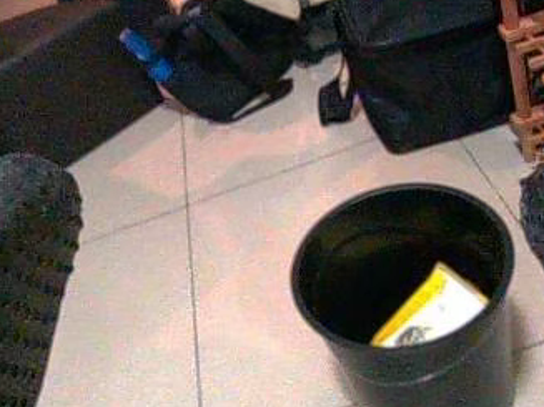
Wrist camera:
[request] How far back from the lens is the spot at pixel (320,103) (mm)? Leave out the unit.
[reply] 1394
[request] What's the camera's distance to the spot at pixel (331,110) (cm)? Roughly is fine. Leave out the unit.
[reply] 136
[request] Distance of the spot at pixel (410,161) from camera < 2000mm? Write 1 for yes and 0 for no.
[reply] 1
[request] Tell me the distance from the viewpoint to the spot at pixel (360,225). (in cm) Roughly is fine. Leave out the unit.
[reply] 86
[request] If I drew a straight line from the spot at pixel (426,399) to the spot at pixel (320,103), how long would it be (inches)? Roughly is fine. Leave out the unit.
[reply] 30
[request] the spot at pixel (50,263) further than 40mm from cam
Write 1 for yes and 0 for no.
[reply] 1
